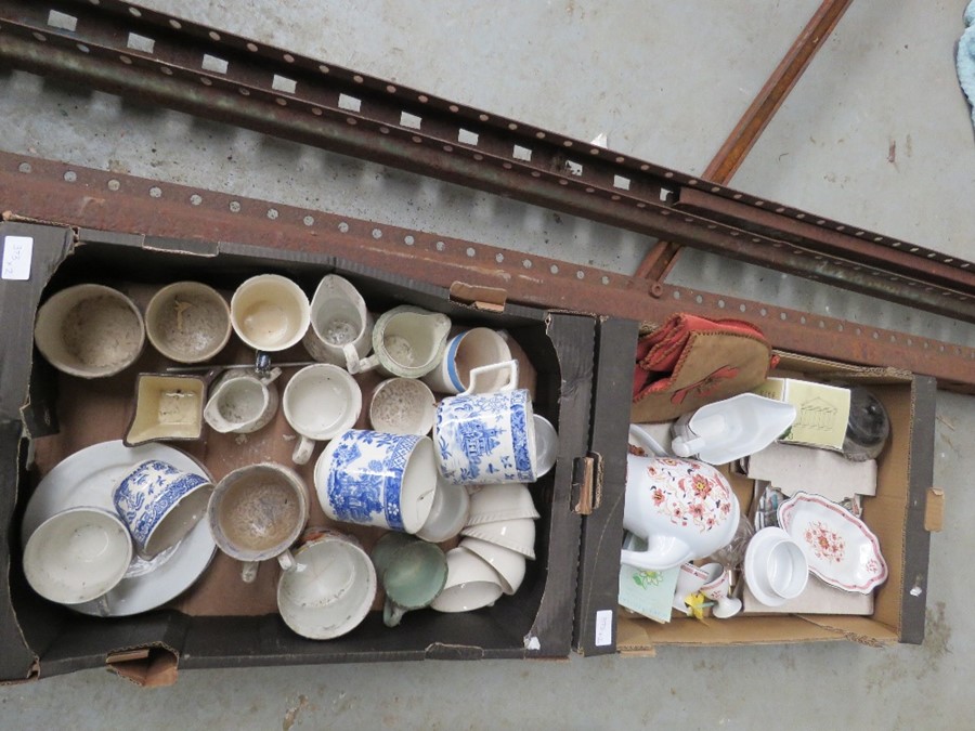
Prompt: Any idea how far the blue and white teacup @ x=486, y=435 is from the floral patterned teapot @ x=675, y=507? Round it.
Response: 23 cm.

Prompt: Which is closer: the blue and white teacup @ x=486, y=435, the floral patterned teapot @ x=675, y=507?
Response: The blue and white teacup.

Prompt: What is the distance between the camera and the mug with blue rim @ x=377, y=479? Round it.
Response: 62 cm.

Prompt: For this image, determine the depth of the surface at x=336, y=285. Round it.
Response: 68 cm.

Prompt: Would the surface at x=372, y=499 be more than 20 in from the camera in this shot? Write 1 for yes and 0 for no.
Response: 1

